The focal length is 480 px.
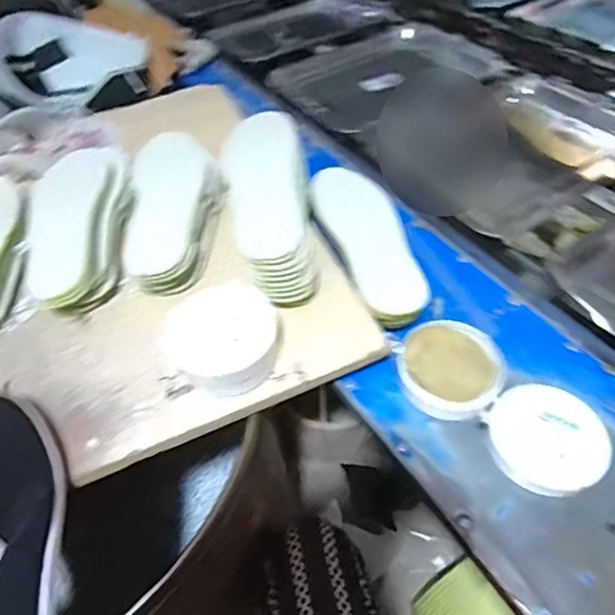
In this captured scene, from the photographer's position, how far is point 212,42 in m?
1.042

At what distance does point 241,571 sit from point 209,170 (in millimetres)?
479

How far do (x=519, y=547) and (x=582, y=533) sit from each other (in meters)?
0.060

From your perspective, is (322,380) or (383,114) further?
(383,114)

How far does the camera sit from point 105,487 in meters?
0.761

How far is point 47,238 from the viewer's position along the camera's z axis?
2.121ft

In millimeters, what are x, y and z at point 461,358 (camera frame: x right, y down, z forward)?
(155, 51, 482)

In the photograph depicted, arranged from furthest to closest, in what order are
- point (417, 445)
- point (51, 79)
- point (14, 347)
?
point (51, 79)
point (14, 347)
point (417, 445)

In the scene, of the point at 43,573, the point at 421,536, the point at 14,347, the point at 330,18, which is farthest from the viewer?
the point at 330,18

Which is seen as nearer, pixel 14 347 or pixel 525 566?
pixel 525 566

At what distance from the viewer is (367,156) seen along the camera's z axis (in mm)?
885

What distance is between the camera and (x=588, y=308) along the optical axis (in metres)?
0.528

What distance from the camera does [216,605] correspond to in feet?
1.768

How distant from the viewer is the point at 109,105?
78.6 cm

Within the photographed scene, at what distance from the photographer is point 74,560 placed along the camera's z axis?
756 millimetres

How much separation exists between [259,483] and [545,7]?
3.700ft

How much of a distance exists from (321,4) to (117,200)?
89.2 centimetres

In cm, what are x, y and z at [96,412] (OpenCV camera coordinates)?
(-20.5, 10.2, 46.7)

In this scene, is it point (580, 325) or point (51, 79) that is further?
point (51, 79)

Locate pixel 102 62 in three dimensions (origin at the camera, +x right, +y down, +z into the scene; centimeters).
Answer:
(-38.4, -46.0, 90.0)

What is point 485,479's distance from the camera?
45.0cm

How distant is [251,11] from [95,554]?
1.251 m

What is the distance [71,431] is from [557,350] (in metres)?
0.513
